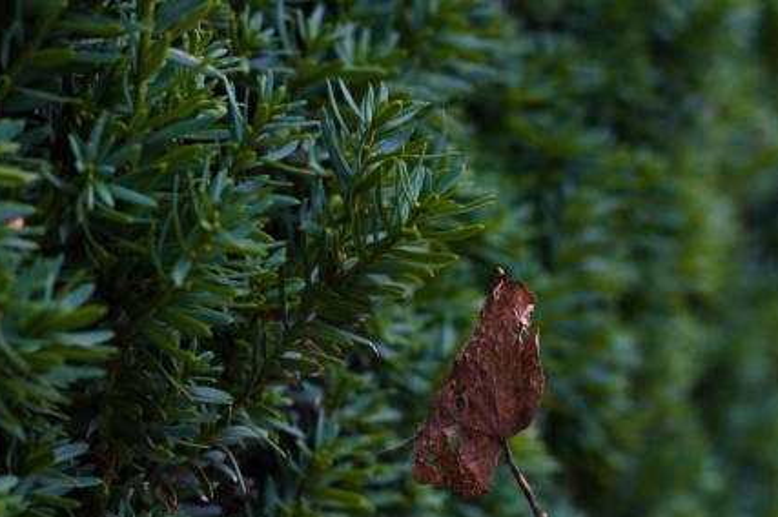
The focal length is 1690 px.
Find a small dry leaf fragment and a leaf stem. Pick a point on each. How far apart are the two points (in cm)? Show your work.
Small dry leaf fragment: pixel (485, 399), depth ≈ 50.6 cm
Leaf stem: pixel (523, 485), depth ≈ 49.2 cm
Difference in the image plane ≈ 2.7 cm
Depth difference = 50.6 - 49.2 = 1.4 cm
Distance = sqrt(difference in the image plane^2 + depth difference^2) = sqrt(2.7^2 + 1.4^2) = 3.0 cm
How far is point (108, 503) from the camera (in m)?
0.476
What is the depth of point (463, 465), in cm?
50.4
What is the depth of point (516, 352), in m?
0.504
